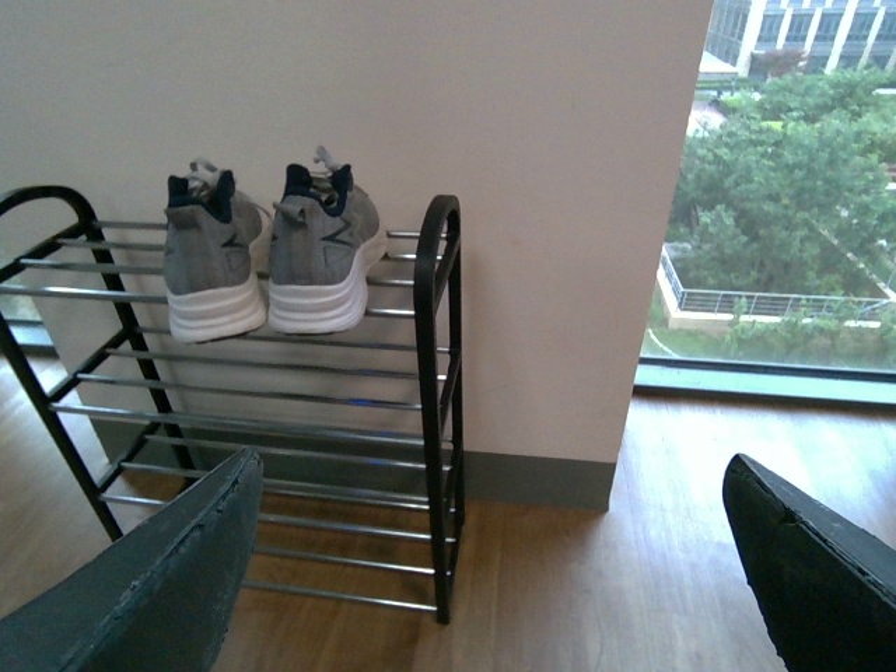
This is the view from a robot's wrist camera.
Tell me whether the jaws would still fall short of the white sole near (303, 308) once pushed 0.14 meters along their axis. yes
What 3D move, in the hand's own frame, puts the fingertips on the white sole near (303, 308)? Shift 13.1 centimeters to the left, 14.1 centimeters down and 34.4 centimeters forward.
